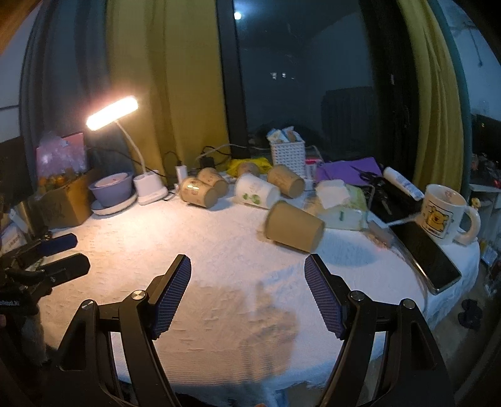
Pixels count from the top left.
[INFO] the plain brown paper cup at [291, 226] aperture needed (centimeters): 5.9
